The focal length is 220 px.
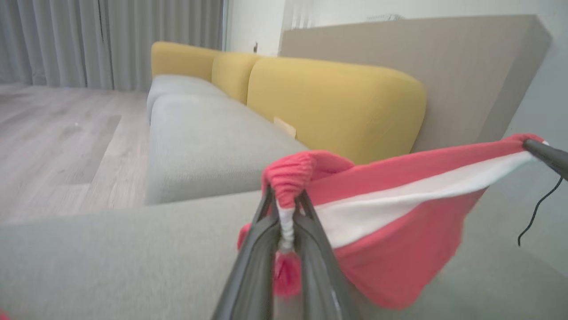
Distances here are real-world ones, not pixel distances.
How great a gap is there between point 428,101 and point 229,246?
0.88 m

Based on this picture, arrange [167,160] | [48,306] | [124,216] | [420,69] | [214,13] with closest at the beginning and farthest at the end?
[48,306] → [124,216] → [167,160] → [420,69] → [214,13]

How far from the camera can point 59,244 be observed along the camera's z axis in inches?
10.42

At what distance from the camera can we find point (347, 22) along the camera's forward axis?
4.837ft

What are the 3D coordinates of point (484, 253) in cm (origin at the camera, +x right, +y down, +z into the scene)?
(37.9, 15.8, 39.4)

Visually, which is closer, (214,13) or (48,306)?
(48,306)

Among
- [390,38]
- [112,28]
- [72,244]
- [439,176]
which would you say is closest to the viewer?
[439,176]

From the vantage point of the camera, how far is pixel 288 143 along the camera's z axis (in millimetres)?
860

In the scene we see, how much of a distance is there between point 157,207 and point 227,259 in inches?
7.35

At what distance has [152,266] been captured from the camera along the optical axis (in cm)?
25.5

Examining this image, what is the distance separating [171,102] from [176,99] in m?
0.09

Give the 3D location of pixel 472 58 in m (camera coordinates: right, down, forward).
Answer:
(0.610, -0.360, 0.672)

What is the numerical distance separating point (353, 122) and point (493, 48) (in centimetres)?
46.7

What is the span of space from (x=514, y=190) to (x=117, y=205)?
62.13 inches

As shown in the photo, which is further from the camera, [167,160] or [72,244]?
[167,160]

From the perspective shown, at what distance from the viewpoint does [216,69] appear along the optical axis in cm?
229.2

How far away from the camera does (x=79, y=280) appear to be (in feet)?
0.74

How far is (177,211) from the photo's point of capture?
0.36m

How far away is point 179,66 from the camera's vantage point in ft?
7.97

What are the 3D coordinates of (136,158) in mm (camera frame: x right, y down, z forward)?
(-869, -65, 1257)

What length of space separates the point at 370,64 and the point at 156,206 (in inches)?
41.93

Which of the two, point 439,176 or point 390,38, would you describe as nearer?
point 439,176

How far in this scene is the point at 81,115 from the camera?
5.800 ft
